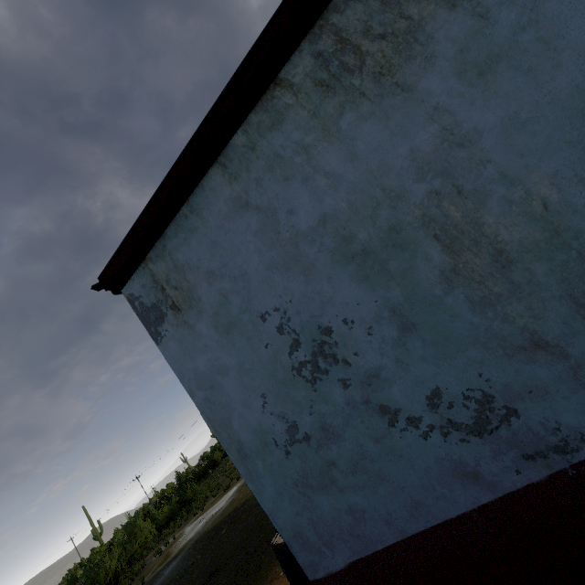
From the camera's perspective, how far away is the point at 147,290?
9.61 ft

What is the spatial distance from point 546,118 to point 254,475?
3.24 metres

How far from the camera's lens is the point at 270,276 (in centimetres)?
237

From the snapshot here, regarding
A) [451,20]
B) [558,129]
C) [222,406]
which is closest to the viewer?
[558,129]

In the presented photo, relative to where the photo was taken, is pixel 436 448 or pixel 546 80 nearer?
pixel 546 80

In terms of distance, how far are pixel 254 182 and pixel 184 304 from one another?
129 cm

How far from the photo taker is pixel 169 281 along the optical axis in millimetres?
2805

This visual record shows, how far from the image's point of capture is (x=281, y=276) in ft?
7.62

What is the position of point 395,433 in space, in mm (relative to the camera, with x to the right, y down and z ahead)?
(723, 993, 2057)

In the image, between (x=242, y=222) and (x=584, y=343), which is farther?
(x=242, y=222)

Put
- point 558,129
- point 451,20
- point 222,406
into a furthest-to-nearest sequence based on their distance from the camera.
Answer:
1. point 222,406
2. point 451,20
3. point 558,129

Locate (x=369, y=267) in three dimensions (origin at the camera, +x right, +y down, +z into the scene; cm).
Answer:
(54, -18, 204)

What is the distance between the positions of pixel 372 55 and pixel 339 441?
8.94ft

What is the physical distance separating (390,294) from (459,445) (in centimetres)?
107

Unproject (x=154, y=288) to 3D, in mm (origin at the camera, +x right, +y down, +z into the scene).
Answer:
(-1359, -41, 2889)

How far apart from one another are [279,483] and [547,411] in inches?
78.6

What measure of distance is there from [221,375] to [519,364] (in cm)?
220

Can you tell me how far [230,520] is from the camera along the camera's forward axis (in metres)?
10.8

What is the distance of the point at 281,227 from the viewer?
2.29 metres

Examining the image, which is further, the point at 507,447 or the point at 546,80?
the point at 507,447

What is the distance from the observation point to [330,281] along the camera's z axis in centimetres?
217

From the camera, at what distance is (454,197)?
1.81 meters

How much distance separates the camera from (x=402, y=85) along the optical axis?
188cm
